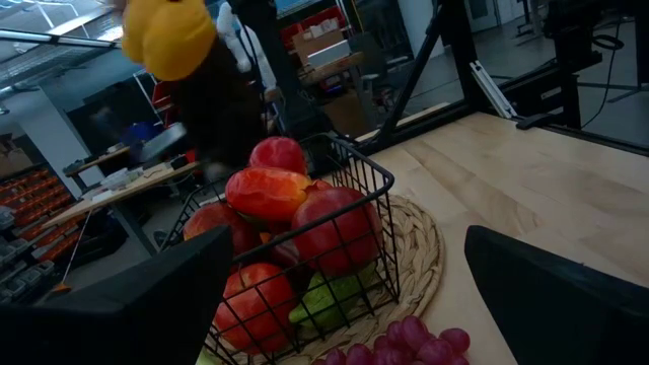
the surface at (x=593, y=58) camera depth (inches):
28.9
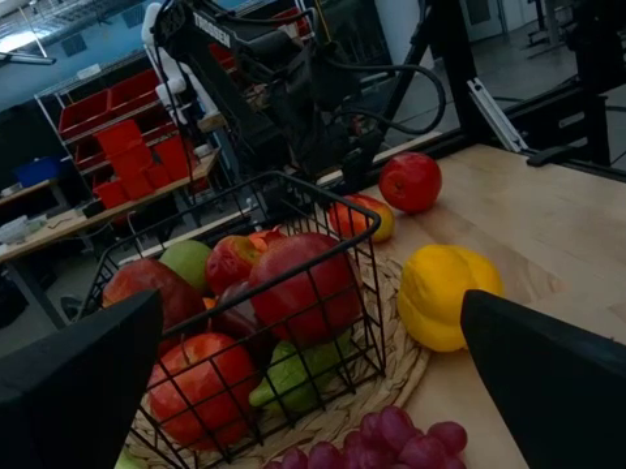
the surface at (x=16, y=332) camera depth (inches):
128.5
